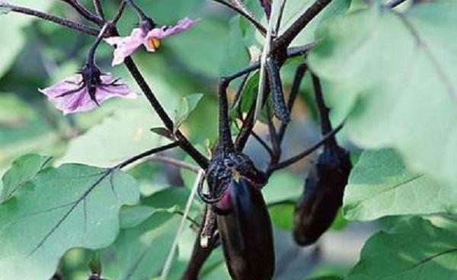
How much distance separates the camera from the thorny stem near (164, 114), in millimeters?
958 mm.

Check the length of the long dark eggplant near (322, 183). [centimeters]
10.8 cm.

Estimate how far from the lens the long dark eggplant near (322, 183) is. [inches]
44.2 in.

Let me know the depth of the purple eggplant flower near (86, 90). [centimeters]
96.4 cm.

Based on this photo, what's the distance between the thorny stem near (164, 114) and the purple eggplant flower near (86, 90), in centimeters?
4.7 cm.

